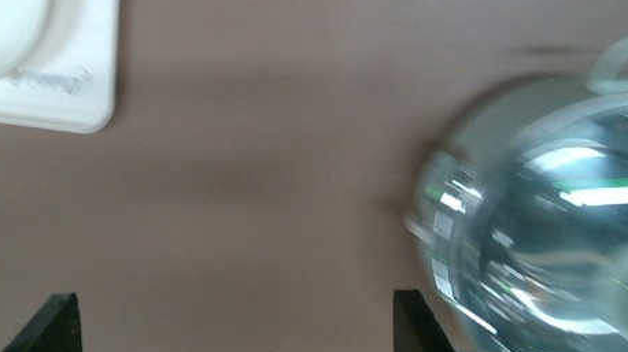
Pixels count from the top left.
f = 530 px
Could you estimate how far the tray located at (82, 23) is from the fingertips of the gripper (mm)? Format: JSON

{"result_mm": 429}

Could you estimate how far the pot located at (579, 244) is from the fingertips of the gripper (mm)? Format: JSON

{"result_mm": 383}

